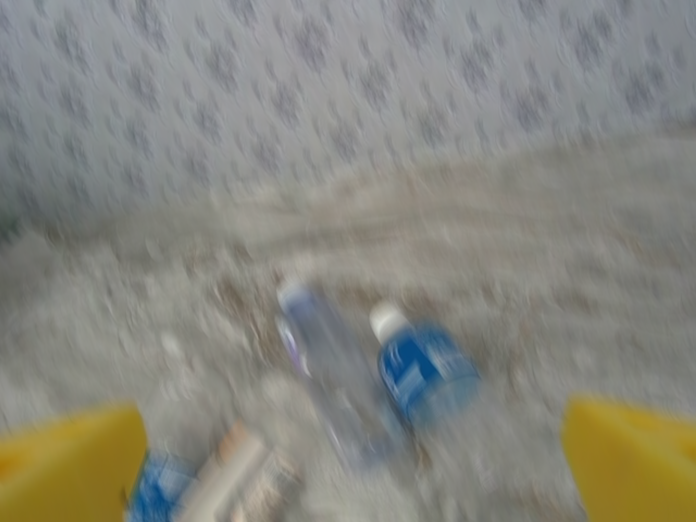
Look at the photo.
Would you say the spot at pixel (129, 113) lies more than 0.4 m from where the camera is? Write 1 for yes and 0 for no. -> 1
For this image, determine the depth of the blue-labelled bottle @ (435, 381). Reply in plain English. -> 0.285 m from the camera.
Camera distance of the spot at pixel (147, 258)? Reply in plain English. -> That's 0.577 m.
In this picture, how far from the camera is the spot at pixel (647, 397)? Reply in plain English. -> 0.299 m from the camera.
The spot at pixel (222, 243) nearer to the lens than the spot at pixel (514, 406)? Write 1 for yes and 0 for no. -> 0
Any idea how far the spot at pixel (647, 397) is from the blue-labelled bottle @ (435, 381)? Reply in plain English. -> Roughly 0.156 m.
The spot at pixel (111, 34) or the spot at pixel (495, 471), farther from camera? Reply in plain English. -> It's the spot at pixel (111, 34).
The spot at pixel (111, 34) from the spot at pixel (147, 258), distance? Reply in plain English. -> Just about 0.275 m.
